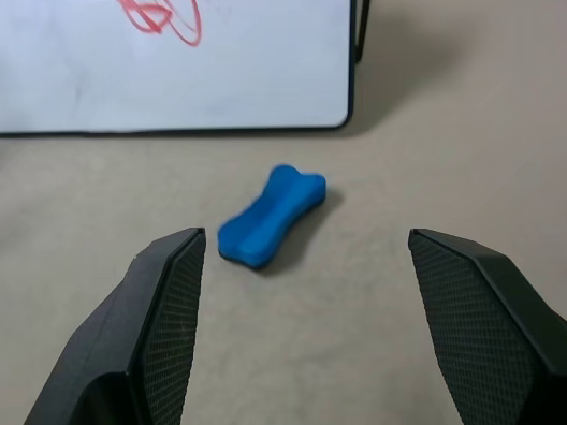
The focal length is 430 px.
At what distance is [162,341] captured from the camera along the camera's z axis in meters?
0.067

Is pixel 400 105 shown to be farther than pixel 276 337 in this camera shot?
Yes

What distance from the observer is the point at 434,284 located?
9.5 cm

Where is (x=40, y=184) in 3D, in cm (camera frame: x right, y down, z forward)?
(-16.8, -2.0, 28.2)

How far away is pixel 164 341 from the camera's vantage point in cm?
6.8

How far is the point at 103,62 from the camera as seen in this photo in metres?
0.284

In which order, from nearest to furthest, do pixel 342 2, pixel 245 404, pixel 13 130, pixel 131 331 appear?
pixel 131 331, pixel 245 404, pixel 342 2, pixel 13 130

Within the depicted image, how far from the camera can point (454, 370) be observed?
84 mm

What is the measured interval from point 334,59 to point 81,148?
19.2 cm

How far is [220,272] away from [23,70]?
218 mm

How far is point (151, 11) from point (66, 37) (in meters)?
0.066

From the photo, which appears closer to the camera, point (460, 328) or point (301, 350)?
point (460, 328)

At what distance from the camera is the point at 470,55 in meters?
0.335

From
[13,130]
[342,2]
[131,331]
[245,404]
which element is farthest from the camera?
[13,130]

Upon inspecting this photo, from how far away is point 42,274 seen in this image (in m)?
0.229

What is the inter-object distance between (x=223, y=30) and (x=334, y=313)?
190 millimetres

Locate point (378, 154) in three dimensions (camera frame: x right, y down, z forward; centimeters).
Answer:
(6.1, -3.8, 27.6)

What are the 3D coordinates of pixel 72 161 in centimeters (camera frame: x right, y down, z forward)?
(-15.1, -3.7, 29.4)

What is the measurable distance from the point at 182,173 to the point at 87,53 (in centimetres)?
10.9

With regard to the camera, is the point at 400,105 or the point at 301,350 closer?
the point at 301,350

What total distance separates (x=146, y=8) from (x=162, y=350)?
26.4cm

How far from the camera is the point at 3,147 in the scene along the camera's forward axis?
12.17 inches

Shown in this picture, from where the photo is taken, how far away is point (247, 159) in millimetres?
281
